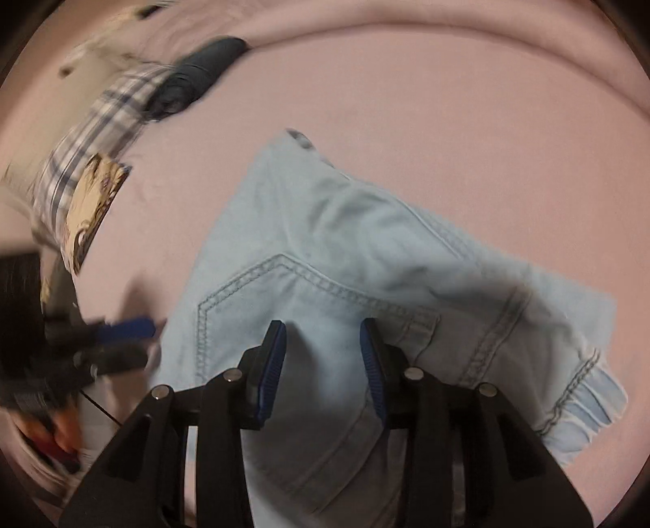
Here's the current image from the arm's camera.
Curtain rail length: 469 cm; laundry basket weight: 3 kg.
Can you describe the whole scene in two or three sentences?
A light blue denim garment with a stitched pocket and a frayed edge lies in front of a black two-jawed gripper. Behind it, at the upper left, are a rolled dark item, a plaid cloth and a patterned brown and cream item. Another dark device with a blue part is blurred at the left edge.
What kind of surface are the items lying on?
They are lying on a soft surface covered in pink fabric.
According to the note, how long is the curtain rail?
The curtain rail is 469 cm long.
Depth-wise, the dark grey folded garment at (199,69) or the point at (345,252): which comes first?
Pretty sure it's the point at (345,252).
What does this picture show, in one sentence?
A wrist or gripper camera looks down past two black gripper jaws at a light blue denim garment on pink fabric, with other folded or rolled cloth items nearby.
